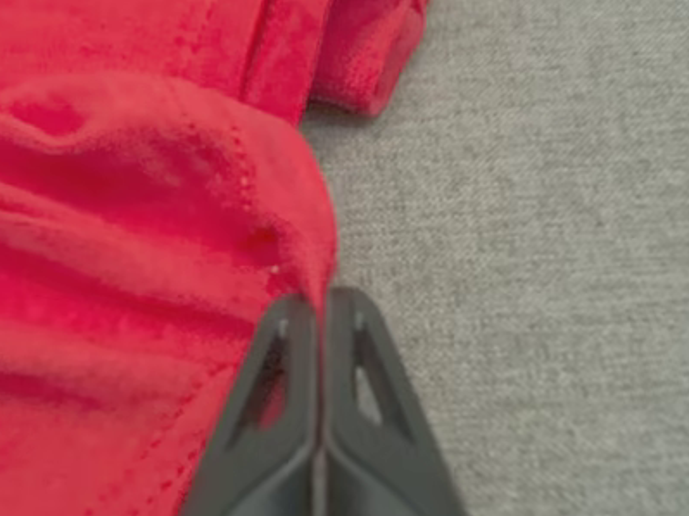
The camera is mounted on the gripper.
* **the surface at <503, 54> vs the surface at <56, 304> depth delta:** 36 millimetres
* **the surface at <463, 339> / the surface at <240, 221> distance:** 37 millimetres
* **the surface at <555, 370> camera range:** 124 millimetres
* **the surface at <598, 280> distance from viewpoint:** 133 millimetres
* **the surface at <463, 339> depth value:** 127 millimetres
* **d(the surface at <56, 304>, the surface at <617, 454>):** 83 millimetres
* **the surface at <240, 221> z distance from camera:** 125 millimetres
